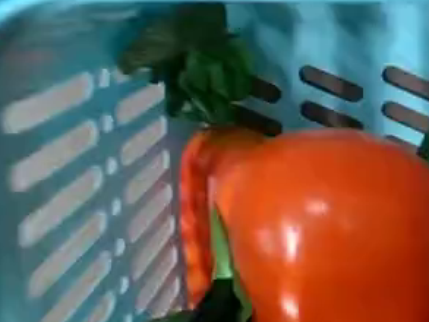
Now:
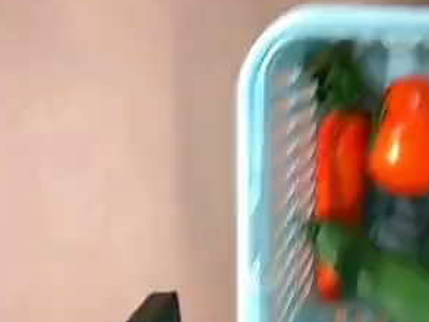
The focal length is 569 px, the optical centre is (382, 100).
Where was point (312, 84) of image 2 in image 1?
[154, 85]
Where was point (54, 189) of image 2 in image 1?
out of view
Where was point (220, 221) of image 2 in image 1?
hidden
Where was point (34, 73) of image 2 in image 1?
out of view
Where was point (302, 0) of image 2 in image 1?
out of view
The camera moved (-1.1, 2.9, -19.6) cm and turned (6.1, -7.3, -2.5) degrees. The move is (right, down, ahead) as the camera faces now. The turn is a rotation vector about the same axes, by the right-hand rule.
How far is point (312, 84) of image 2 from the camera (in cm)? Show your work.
Same point in image 1: (154, 85)
Lens distortion: small
With the camera's turn undone = (154, 85) rotated by (-6.1, 7.3, 2.5) degrees = (234, 137)
Disparity in x = 234 - 312 = -78 px
Pixels from centre = 234 - 382 = -148 px
Depth = (focal length * move right - pixels from centre * move ahead) / disparity = (569 * (-1.1) - (-148) * (-19.6)) / (-78) = (-625.9 - 2900.8) / (-78) = -3526.7 / (-78) = 45.2 cm
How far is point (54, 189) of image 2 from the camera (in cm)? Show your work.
Same point in image 1: out of view, so can't triangulate
Depth by eye: about 50.9 cm
